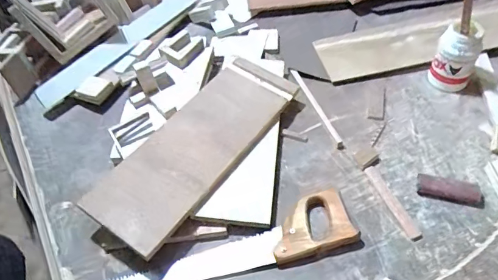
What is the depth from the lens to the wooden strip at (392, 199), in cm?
73.1
